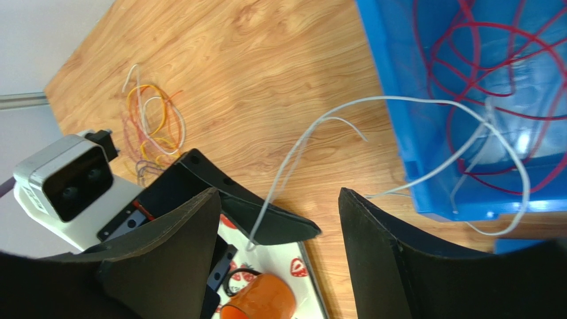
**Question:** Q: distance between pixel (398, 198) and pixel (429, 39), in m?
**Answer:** about 0.163 m

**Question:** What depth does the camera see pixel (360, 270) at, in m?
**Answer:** about 0.106 m

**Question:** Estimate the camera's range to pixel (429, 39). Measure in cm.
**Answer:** about 25.2 cm

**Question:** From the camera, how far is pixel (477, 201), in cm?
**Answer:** about 22.5 cm

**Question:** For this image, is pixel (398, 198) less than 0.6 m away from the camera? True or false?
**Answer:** true

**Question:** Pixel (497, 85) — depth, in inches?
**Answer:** about 9.3 in

